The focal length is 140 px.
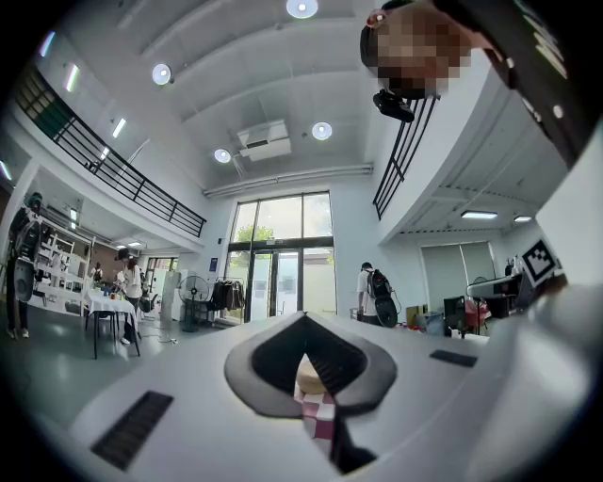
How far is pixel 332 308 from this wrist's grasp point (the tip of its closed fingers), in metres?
3.784

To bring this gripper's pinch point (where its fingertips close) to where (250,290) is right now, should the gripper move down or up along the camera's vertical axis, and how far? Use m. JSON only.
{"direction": "down", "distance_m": 1.396}

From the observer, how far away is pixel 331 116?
327.7 cm

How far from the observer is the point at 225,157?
3.637 meters

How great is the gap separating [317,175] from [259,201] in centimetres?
224.5

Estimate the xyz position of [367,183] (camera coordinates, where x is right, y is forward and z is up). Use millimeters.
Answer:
(2056, 4020, 1836)

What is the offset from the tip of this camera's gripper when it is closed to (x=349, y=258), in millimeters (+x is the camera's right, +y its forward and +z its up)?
(1189, 3383, -369)

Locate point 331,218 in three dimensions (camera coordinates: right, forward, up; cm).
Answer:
(85.8, 408.7, 67.5)

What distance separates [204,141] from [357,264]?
6329 millimetres

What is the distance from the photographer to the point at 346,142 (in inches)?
157.43

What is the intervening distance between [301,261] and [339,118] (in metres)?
4.357

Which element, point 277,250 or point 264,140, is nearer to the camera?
point 264,140

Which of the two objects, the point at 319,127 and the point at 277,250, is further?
the point at 277,250

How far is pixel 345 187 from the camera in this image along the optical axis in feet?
13.698

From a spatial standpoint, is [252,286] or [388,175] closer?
[388,175]

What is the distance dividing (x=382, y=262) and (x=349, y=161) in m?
3.396

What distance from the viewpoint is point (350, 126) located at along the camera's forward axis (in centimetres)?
349.4

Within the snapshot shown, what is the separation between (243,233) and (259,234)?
0.652m

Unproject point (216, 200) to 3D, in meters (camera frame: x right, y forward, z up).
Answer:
(-3.474, 5.158, 1.664)

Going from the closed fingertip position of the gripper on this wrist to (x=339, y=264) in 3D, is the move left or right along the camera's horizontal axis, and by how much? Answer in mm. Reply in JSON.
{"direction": "right", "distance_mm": 947}

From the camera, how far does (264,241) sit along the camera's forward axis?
4.357 m

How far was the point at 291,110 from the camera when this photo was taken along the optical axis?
3.185 meters

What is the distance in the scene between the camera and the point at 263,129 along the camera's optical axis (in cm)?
318.3

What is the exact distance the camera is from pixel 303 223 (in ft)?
14.206

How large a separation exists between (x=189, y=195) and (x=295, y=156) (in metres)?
4.047
